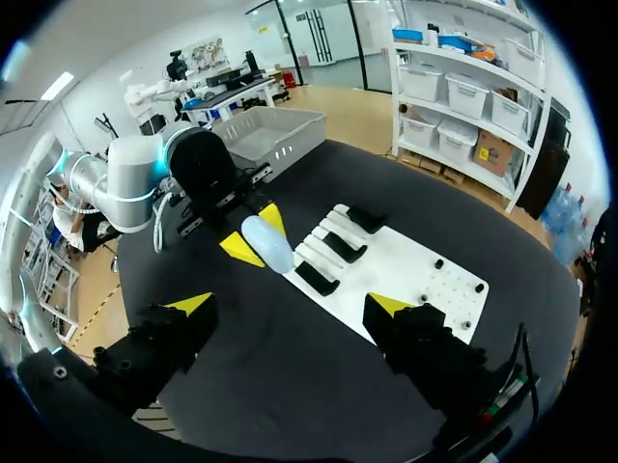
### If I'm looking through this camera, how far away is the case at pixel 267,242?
About 6 inches

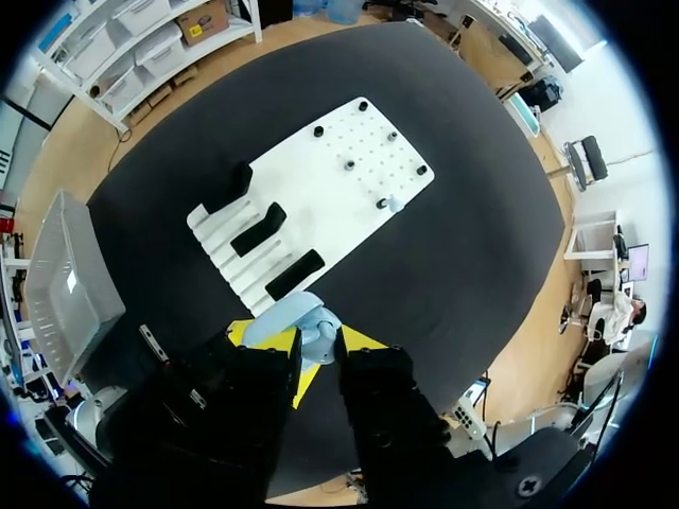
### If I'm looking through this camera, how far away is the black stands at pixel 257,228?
About 9 inches

